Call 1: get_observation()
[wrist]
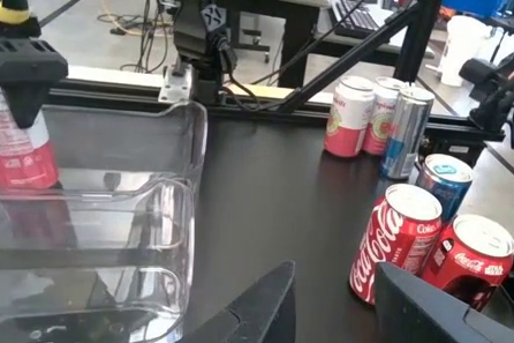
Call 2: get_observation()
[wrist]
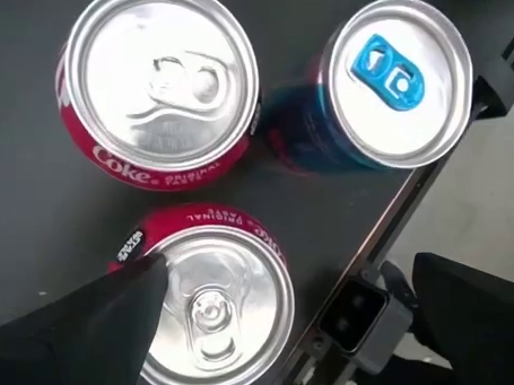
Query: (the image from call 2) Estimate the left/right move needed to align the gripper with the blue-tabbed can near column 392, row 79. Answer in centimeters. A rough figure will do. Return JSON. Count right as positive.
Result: {"right_cm": 3}
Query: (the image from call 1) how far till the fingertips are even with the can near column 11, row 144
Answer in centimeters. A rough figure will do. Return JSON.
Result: {"answer_cm": 28}
